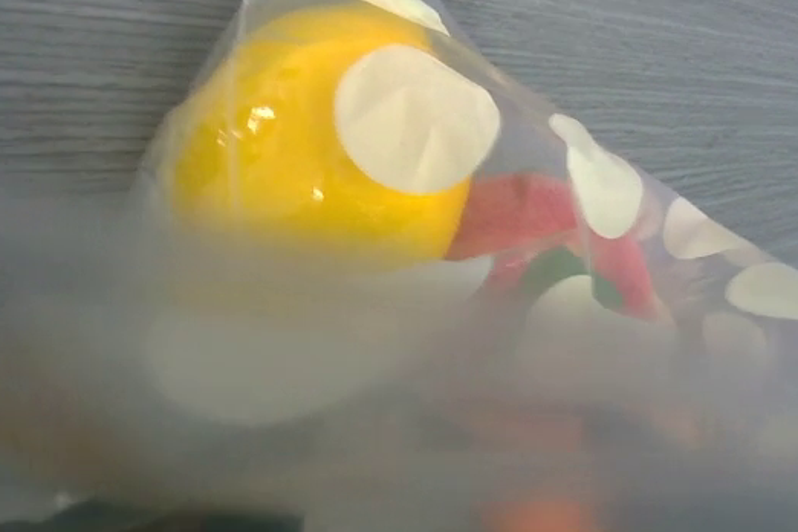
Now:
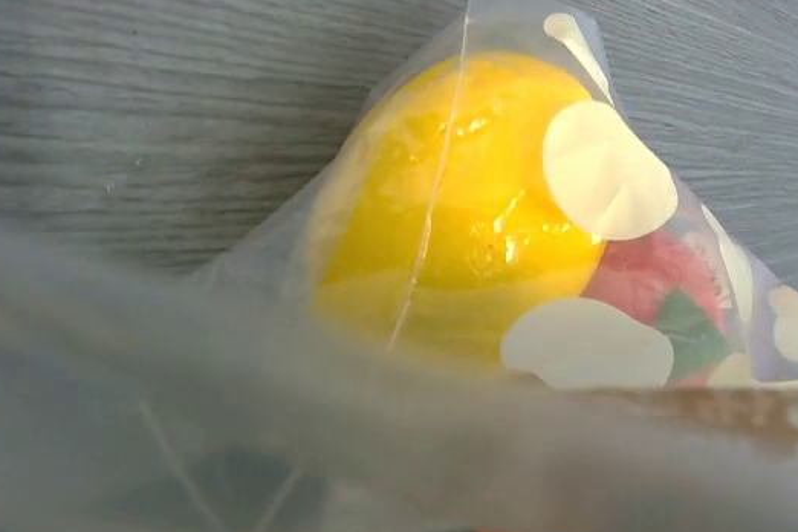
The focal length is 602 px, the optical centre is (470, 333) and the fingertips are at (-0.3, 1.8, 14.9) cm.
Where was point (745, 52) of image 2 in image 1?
[709, 51]
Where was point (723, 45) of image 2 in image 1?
[684, 47]
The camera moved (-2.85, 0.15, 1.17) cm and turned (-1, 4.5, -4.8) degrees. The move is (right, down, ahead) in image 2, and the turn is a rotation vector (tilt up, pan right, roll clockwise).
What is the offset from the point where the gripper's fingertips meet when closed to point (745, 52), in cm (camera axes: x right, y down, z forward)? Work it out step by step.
Same point in image 1: (709, 51)
Lens distortion: small
With the camera's turn undone = (709, 51) rotated by (1, -4.5, 4.8) degrees = (680, 65)
Disparity in x = 680 - 745 = -65 px
Pixels from centre = 680 - 470 = 210 px
Depth = (focal length * move right - pixels from centre * move ahead) / disparity = (602 * (-2.85) - 210 * 1.17) / (-65) = (-1715.7 - 245.7) / (-65) = -1961.4 / (-65) = 30.2 cm
Right of the camera ~ 14.0 cm
Down from the camera ~ -14.3 cm
Offset = (right, down, depth) - fingertips = (14.0, -14.3, 30.2) - (-0.3, 1.8, 14.9) = (14.3, -16.1, 15.3) cm
Between the fingers? no
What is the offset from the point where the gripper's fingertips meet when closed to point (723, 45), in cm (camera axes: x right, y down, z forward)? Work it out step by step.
Same point in image 1: (684, 47)
Lens distortion: small
With the camera's turn undone = (684, 47) rotated by (1, -4.5, 4.8) degrees = (657, 58)
Disparity in x = 657 - 723 = -66 px
Pixels from centre = 657 - 470 = 187 px
Depth = (focal length * move right - pixels from centre * move ahead) / disparity = (602 * (-2.85) - 187 * 1.17) / (-66) = (-1715.7 - 218.79) / (-66) = -1934.49 / (-66) = 29.3 cm
Right of the camera ~ 12.5 cm
Down from the camera ~ -14.3 cm
Offset = (right, down, depth) - fingertips = (12.5, -14.3, 29.3) - (-0.3, 1.8, 14.9) = (12.8, -16.1, 14.4) cm
Between the fingers? no
